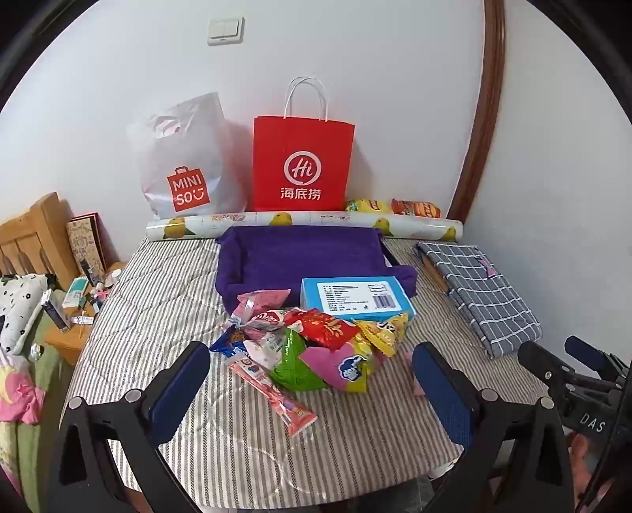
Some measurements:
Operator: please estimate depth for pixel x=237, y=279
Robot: 400 millimeters
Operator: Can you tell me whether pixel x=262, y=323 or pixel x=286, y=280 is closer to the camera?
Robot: pixel x=262, y=323
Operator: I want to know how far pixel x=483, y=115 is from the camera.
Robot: 507 millimeters
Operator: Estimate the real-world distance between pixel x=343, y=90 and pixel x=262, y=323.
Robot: 591 millimeters
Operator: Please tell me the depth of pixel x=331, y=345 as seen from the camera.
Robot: 241 millimeters
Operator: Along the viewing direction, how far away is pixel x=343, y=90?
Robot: 490 millimeters
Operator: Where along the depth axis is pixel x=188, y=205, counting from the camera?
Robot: 485 millimeters
